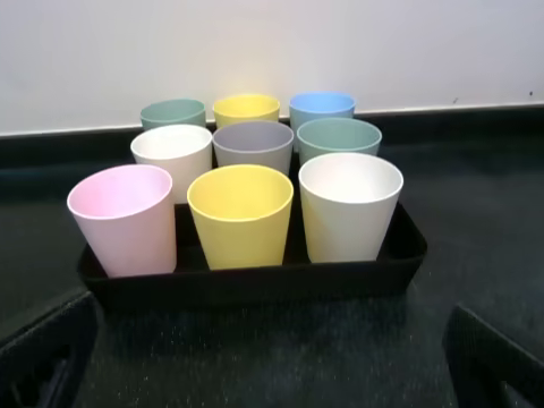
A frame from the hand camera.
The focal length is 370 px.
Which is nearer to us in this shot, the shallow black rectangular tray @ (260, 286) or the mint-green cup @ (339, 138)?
the shallow black rectangular tray
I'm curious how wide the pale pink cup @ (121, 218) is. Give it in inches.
approximately 2.8 in
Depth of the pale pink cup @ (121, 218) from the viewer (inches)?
approximately 9.6 in
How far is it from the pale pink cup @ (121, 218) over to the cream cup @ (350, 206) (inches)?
approximately 6.0 in
